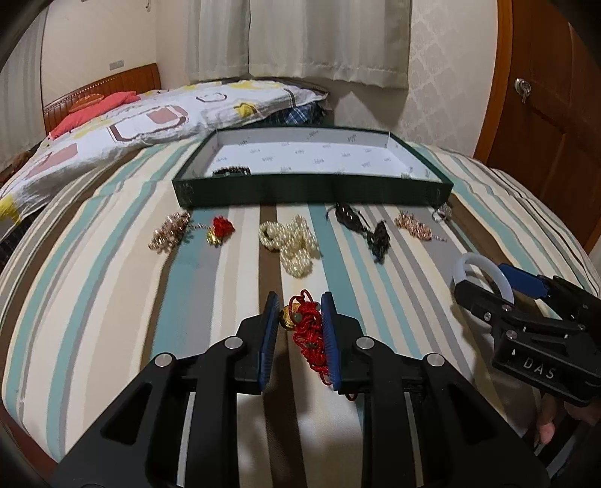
1. Relative to the spot at x=406, y=308, how far back does the spot at x=206, y=209 sit?
A. 233 millimeters
B. 163 millimeters
C. 80 millimeters
D. 114 millimeters
C
2. Relative to the spot at x=219, y=188, how far back does the spot at x=476, y=124 sit?
A. 230 millimeters
B. 401 millimeters
C. 700 millimeters
D. 1223 millimeters
B
3. Relative to the spot at x=411, y=169, how far back does the spot at x=340, y=112 sit?
A. 2699 millimeters
B. 641 millimeters
C. 5539 millimeters
D. 1315 millimeters
B
4. Report the depth value at the spot at x=241, y=295.
A. 157 millimeters
B. 248 millimeters
C. 99 millimeters
D. 63 millimeters
A
5. Estimate, in the real 3D scene, the distance from the spot at x=340, y=112 to the spot at x=411, y=169.
A. 385 millimeters
B. 3681 millimeters
C. 1734 millimeters
D. 817 millimeters
D
6. Please give distance of the spot at x=206, y=209 from the spot at x=476, y=124.
A. 983 millimeters
B. 1927 millimeters
C. 3779 millimeters
A
